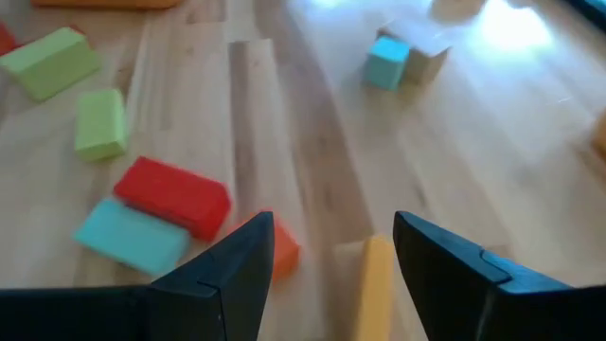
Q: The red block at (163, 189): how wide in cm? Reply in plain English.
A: Close to 3.1 centimetres.
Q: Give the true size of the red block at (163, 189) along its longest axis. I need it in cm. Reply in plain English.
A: Roughly 6.6 centimetres at its longest.
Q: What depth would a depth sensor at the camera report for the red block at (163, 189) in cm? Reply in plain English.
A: It's about 18.2 centimetres away.
